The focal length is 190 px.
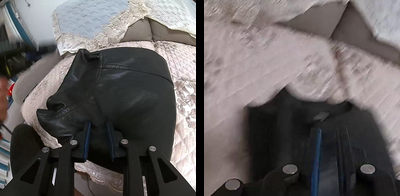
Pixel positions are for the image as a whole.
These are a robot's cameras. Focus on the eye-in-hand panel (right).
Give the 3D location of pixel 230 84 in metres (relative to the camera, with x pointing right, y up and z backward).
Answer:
(-0.129, 0.022, -0.319)

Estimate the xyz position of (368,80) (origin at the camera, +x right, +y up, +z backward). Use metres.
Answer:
(0.190, 0.050, -0.511)

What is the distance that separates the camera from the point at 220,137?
24.8 centimetres

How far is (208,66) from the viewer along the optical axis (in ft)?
1.06

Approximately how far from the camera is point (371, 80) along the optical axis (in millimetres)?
516

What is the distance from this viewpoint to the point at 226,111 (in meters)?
0.28

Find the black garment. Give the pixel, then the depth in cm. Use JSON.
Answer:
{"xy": [276, 133], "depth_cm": 26.0}

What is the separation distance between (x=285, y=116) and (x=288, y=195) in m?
0.22

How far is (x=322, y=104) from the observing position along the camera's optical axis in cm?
34.5

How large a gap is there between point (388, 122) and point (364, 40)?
299 mm

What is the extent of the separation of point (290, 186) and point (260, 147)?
0.616 ft

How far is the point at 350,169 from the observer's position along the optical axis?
0.07m

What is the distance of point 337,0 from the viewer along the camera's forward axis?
1.578ft

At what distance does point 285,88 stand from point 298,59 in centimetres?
14.2

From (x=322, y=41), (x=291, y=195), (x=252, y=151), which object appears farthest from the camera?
(x=322, y=41)

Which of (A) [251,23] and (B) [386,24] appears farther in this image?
(B) [386,24]

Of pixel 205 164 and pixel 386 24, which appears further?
pixel 386 24

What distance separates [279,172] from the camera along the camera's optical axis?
0.07 meters
